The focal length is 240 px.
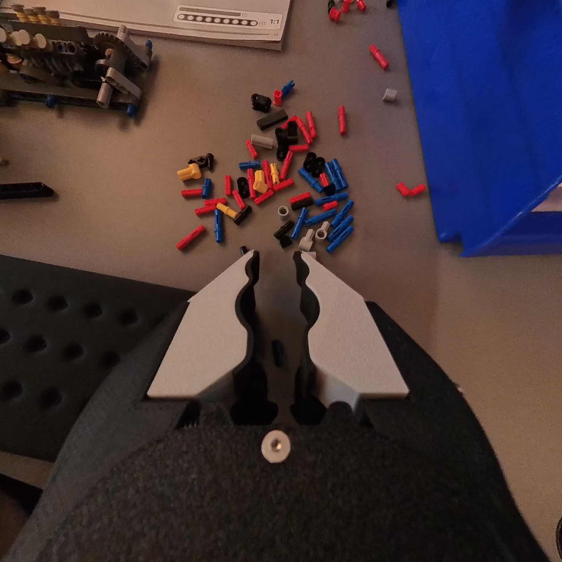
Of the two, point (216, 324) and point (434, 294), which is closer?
point (216, 324)

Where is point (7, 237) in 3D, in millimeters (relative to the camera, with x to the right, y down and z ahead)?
(-196, -31, 174)

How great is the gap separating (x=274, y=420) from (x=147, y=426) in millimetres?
107

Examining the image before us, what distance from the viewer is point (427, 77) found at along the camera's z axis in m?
0.171

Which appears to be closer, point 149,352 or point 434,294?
point 149,352

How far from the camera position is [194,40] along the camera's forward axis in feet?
0.694

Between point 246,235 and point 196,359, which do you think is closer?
point 196,359

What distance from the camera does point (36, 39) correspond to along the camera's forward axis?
0.542ft

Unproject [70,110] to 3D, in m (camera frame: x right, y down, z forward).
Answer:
(-0.171, -0.139, 0.196)

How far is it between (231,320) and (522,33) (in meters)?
0.163

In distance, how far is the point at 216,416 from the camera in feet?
0.190

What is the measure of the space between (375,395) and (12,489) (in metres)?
0.222

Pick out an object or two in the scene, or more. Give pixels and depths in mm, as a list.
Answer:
- long black beam [20,190]: 173 mm
- blue bin [492,115]: 116 mm
- black perforated mat [53,350]: 135 mm

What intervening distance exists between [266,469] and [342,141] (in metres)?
0.210

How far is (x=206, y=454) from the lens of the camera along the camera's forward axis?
49 millimetres

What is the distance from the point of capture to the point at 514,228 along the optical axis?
119 mm

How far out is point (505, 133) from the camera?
109mm

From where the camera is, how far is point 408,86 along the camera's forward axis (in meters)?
0.200
